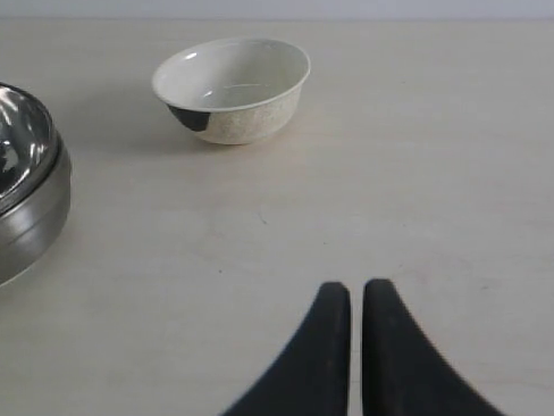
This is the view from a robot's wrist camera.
In this image, the depth of the small cream-white bowl near (232, 91) is roughly 50.2 cm.
The lateral correction needed for the small cream-white bowl near (232, 91) is to the left.
